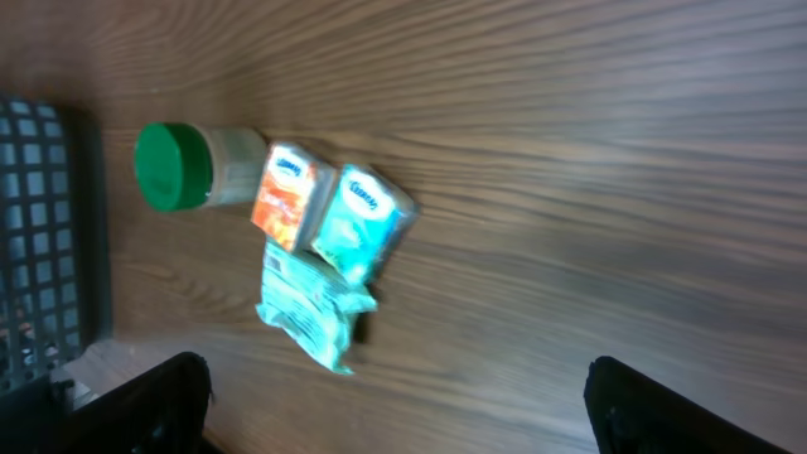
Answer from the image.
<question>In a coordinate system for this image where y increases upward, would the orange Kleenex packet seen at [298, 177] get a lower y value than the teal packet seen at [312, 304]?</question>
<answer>no</answer>
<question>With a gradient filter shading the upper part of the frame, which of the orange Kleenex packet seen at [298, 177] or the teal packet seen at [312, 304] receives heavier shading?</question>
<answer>the orange Kleenex packet</answer>
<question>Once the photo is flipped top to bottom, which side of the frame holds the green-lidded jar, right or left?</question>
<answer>left</answer>
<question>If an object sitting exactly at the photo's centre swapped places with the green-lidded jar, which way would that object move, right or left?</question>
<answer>left</answer>
